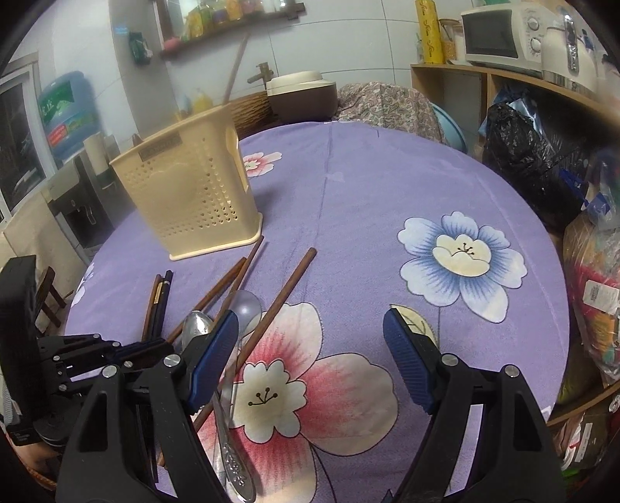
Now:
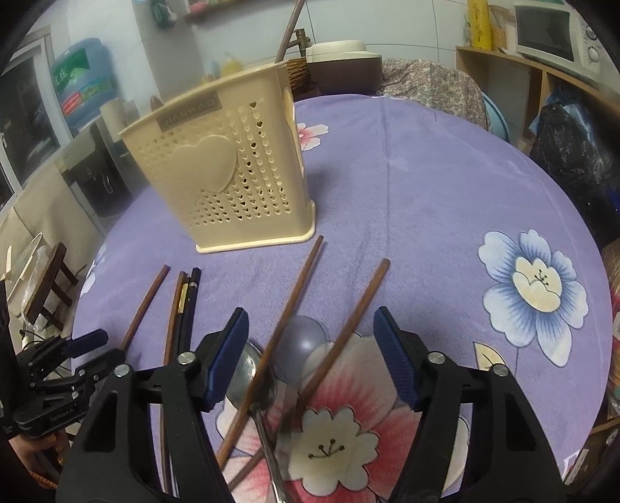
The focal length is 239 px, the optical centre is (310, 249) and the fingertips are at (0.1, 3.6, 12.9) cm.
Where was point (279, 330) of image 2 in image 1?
[226, 304]
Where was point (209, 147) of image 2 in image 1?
[175, 173]
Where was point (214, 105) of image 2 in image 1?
[177, 141]
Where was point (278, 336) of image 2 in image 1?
[225, 309]
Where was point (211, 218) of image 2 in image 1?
[180, 228]
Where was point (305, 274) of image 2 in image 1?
[248, 265]
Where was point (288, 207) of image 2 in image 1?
[236, 215]
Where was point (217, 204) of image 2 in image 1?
[183, 217]
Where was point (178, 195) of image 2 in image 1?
[155, 212]
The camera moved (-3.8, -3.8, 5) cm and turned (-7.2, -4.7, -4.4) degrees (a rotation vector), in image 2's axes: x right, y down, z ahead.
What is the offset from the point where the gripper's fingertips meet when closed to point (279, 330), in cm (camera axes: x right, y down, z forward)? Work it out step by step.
Same point in image 1: (226, 304)
Lens distortion: small
Without the rotation = (226, 304) rotated by (7.2, 4.7, 4.4) degrees = (246, 267)
Shift in y = 267 - 330 = -63 px
Pixels from centre = 267 - 249 = 18 px
Depth = (focal length * move down - pixels from centre * move ahead) / shift = (239 * (-3.8) - 18 * 5) / (-63) = (-908.2 - 90) / (-63) = -998.2 / (-63) = 15.8 cm
Right of the camera ~ -2.1 cm
Down from the camera ~ 5.6 cm
From the fingertips = (right, down, depth) - fingertips = (-2.1, 5.6, 15.8) - (0.1, 3.6, 12.9) = (-2.2, 2.0, 2.9) cm
Is that point where the fingertips would close? no
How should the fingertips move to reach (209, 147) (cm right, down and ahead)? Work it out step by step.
Same point in image 1: (175, 173)
Lens distortion: too large to triangulate
Depth by eye ~ 14.7 cm
Right of the camera ~ -7.2 cm
Down from the camera ~ -7.2 cm
From the fingertips = (right, down, depth) - fingertips = (-7.2, -7.2, 14.7) - (0.1, 3.6, 12.9) = (-7.3, -10.8, 1.8) cm
Is that point where the fingertips would close? no
